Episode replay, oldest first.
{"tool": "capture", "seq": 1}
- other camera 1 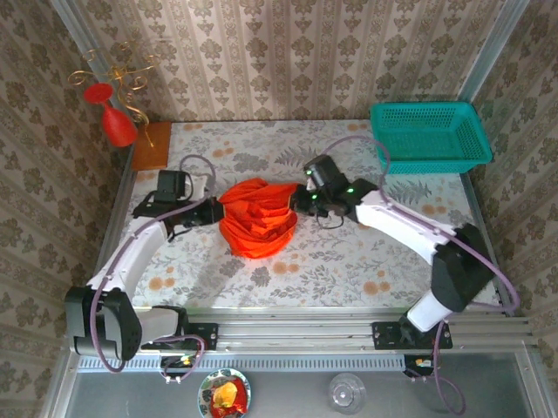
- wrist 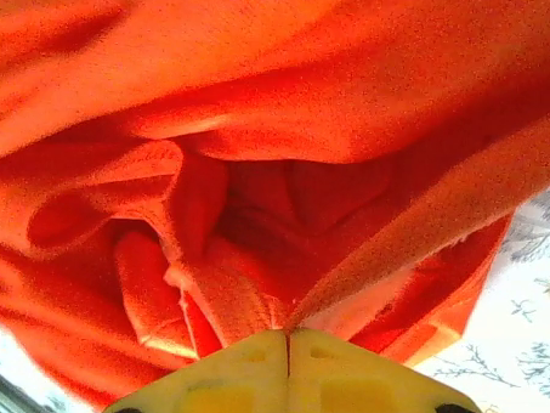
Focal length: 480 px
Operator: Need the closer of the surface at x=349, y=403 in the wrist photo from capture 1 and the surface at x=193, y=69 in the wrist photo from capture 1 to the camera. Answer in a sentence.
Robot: In the depth comparison of the surface at x=349, y=403 in the wrist photo from capture 1 and the surface at x=193, y=69 in the wrist photo from capture 1, the closer one is the surface at x=349, y=403 in the wrist photo from capture 1.
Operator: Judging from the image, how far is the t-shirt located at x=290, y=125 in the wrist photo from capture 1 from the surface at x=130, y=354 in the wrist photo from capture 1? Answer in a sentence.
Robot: The Euclidean distance from the t-shirt located at x=290, y=125 in the wrist photo from capture 1 to the surface at x=130, y=354 in the wrist photo from capture 1 measures 12.4 centimeters.
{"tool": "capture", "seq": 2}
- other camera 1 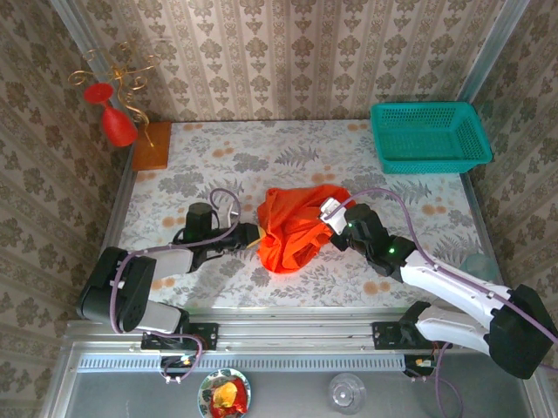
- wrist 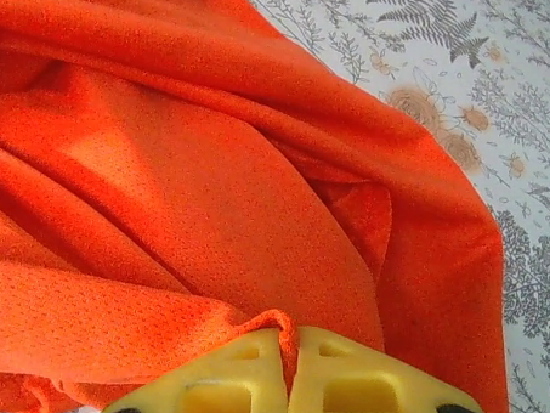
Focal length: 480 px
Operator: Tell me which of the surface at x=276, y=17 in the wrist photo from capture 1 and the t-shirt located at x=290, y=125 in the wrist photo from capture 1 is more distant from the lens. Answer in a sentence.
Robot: Comparing the t-shirt located at x=290, y=125 in the wrist photo from capture 1 and the surface at x=276, y=17 in the wrist photo from capture 1, the more distant object is the t-shirt located at x=290, y=125 in the wrist photo from capture 1.
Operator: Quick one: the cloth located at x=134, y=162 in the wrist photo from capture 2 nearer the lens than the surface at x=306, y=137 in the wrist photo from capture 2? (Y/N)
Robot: Y
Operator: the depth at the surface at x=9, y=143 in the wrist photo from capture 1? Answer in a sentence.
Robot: Seen from the camera, the surface at x=9, y=143 in the wrist photo from capture 1 lies at a depth of 16.4 centimeters.
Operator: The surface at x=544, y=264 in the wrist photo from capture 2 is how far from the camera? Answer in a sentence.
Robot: The range from the camera to the surface at x=544, y=264 in the wrist photo from capture 2 is 31.4 centimeters.
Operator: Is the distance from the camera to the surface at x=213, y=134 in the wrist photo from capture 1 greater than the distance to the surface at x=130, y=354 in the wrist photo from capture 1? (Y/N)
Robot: N
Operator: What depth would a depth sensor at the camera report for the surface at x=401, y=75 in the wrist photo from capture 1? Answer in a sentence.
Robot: The scene depth at the surface at x=401, y=75 in the wrist photo from capture 1 is 15.7 centimeters.
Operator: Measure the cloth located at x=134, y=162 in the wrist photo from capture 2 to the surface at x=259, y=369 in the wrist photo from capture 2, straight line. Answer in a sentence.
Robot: The 3D distance between the cloth located at x=134, y=162 in the wrist photo from capture 2 and the surface at x=259, y=369 in the wrist photo from capture 2 comes to 10.1 centimeters.
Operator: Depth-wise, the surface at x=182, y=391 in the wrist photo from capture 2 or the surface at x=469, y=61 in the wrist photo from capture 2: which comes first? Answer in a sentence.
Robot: In the depth comparison of the surface at x=182, y=391 in the wrist photo from capture 2 and the surface at x=469, y=61 in the wrist photo from capture 2, the closer one is the surface at x=182, y=391 in the wrist photo from capture 2.
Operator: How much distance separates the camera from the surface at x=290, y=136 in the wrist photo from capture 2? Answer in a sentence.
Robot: In camera coordinates, the surface at x=290, y=136 in the wrist photo from capture 2 has a depth of 20.9 centimeters.
